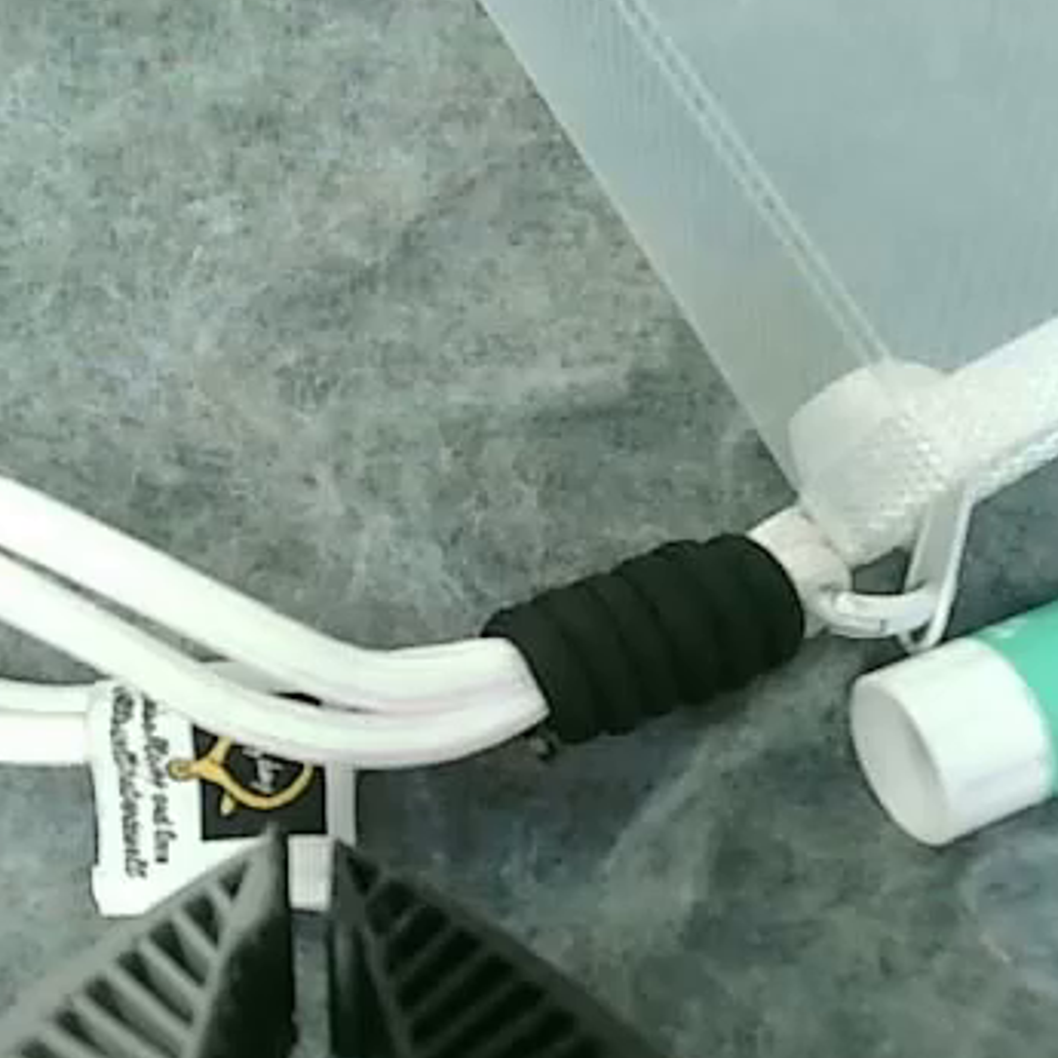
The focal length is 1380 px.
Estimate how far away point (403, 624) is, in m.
0.175
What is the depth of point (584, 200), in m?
0.188
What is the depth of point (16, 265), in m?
0.189
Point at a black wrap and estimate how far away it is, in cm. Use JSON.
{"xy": [657, 633], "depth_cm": 15.5}
